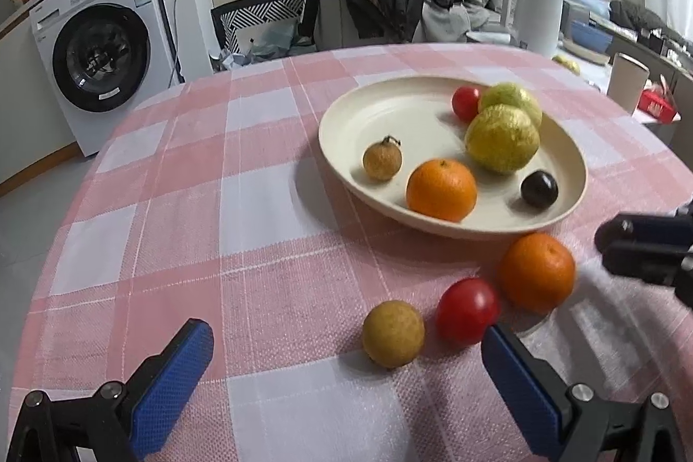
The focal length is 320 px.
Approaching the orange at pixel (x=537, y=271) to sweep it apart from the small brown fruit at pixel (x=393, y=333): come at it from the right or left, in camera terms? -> left
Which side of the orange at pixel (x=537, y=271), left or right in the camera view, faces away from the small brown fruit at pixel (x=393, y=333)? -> right
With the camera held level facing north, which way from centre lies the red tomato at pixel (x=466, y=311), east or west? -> east
